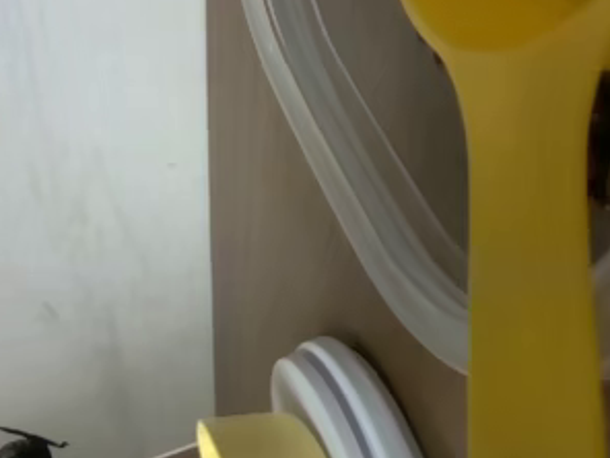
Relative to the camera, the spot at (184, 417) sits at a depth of 106 centimeters.
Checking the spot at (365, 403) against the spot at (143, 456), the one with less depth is the spot at (365, 403).
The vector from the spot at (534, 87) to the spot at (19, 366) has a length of 82 centimeters.
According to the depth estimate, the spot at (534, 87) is 6 centimeters from the camera.
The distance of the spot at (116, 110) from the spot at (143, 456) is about 76 centimeters.
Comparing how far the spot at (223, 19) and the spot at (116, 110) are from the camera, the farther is the spot at (116, 110).
